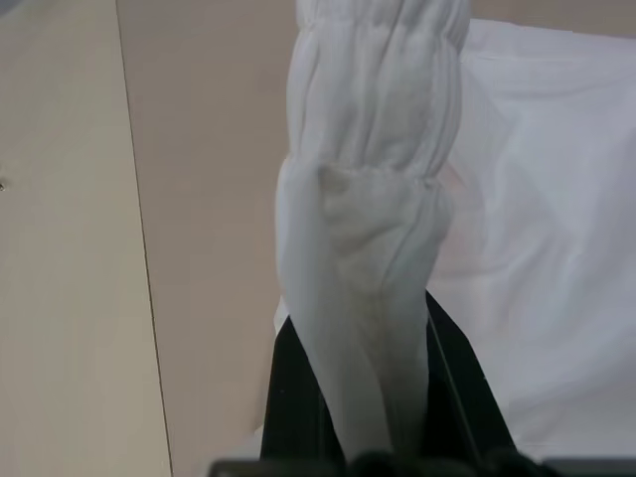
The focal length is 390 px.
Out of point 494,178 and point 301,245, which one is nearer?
point 301,245

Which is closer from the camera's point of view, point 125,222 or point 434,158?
point 434,158

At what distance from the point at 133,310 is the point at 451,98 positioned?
0.287 m

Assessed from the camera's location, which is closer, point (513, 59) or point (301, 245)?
point (301, 245)

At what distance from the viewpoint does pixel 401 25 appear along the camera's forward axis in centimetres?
7.0

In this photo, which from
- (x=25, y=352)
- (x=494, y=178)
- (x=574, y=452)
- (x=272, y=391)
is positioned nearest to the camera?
(x=272, y=391)

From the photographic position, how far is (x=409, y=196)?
0.068m

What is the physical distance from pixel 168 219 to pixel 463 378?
0.287 metres

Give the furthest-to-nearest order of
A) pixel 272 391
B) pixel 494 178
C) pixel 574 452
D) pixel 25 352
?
pixel 25 352 > pixel 494 178 > pixel 574 452 > pixel 272 391

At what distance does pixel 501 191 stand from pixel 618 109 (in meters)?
0.077

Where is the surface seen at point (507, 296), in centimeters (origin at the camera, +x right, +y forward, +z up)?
(9.5, 19.5, -2.9)

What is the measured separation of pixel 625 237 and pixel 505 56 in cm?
12.8

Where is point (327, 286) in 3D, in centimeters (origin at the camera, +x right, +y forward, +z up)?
(0.2, 7.0, -0.9)

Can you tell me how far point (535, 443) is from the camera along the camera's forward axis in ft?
0.506

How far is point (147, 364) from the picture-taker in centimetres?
27.4

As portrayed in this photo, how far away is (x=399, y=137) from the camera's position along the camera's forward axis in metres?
0.069

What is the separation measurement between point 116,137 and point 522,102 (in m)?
0.346

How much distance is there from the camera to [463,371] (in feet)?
0.215

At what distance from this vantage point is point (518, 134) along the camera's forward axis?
22.6 cm

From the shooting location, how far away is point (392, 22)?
6.9 centimetres

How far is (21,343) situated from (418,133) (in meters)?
0.394

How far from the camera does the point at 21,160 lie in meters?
0.428

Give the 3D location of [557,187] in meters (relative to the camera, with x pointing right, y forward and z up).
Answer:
(0.129, 0.208, 0.027)
